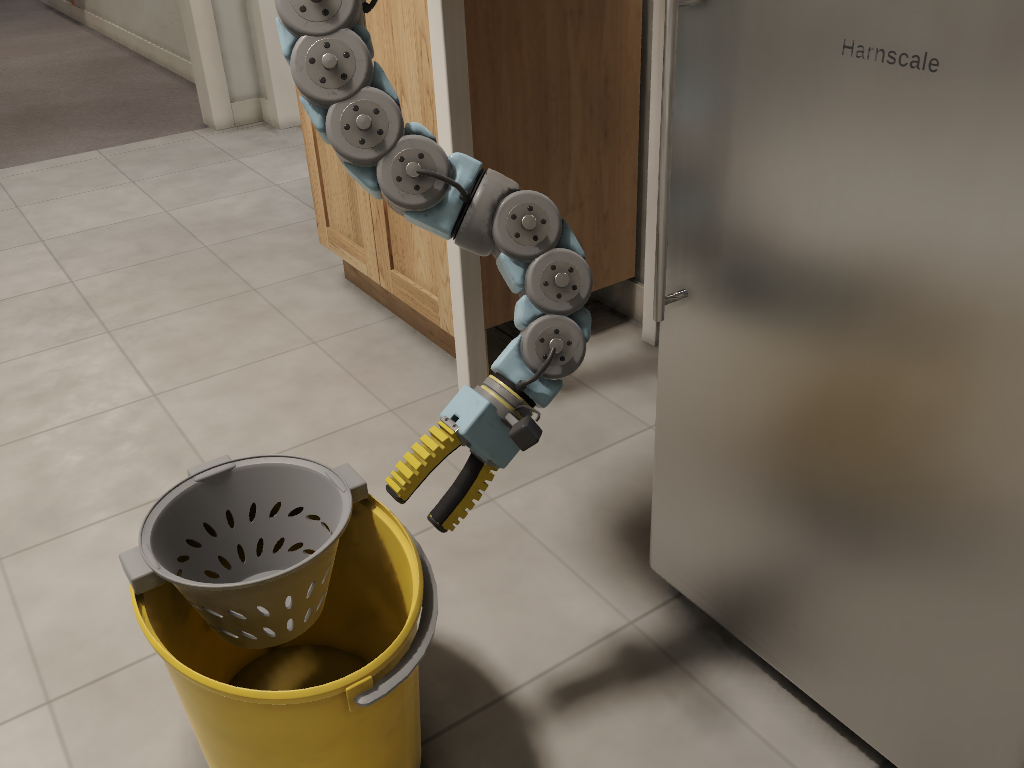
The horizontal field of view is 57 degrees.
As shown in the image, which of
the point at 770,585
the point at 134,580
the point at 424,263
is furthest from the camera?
the point at 424,263

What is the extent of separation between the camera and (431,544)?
4.601 ft

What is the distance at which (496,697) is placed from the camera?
1.155 metres

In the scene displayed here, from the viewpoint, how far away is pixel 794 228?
2.869ft

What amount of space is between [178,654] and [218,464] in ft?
0.703

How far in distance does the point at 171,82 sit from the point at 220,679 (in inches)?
136.19

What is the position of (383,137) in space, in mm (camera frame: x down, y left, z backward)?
(-251, 131, -970)

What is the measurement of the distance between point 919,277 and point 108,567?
116.0 centimetres

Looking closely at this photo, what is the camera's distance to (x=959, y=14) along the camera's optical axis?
26.90 inches

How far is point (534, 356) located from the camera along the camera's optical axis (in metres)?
0.992

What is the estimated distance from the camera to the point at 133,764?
1.093 meters

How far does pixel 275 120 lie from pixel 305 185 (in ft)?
2.157

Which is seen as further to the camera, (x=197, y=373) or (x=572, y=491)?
(x=197, y=373)

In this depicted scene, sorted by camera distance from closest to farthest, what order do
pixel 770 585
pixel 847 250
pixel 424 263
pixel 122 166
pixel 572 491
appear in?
pixel 847 250
pixel 770 585
pixel 572 491
pixel 424 263
pixel 122 166

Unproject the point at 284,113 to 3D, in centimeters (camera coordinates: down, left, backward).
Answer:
(-94.2, 79.2, -331.3)

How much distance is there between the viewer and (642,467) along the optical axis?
5.066 ft

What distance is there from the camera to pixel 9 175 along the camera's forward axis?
3.010m

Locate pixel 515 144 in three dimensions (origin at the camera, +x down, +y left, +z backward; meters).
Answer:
(-0.411, -0.006, -1.633)

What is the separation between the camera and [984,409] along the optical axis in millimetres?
771

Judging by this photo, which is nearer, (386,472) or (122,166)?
(386,472)

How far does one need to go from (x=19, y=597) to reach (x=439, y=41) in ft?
3.233

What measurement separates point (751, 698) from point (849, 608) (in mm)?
224

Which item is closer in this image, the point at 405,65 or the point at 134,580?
the point at 134,580
